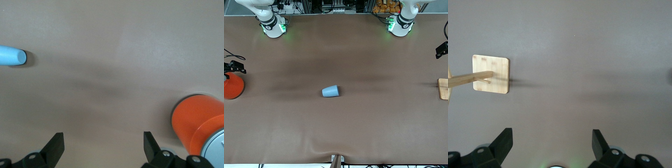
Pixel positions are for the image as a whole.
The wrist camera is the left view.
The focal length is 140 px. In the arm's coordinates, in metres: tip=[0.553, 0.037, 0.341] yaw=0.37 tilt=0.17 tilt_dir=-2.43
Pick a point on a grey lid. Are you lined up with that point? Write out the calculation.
Grey lid: at (216, 147)
Going straight down, the gripper lands at: (124, 84)
Gap right in the image ~ 0.212 m
Gap up in the image ~ -0.097 m
Image right, in the arm's axes = (cos(yaw), sin(yaw)) = (cos(0.37), sin(0.37)) = (0.932, 0.362)
Image up, in the arm's axes = (-sin(yaw), cos(yaw)) = (-0.362, 0.932)
Move = gap right * image right + gap up * image up = 0.212 * (0.932, 0.362) + (-0.097) * (-0.362, 0.932) = (0.233, -0.014) m
Target = tip + move = (0.553, 0.037) + (0.233, -0.014) = (0.786, 0.023) m
Distance to move = sqrt(0.233**2 + (-0.014)**2) = 0.233 m
Lined up (within 0.02 m)? 0.233 >= 0.02, so no
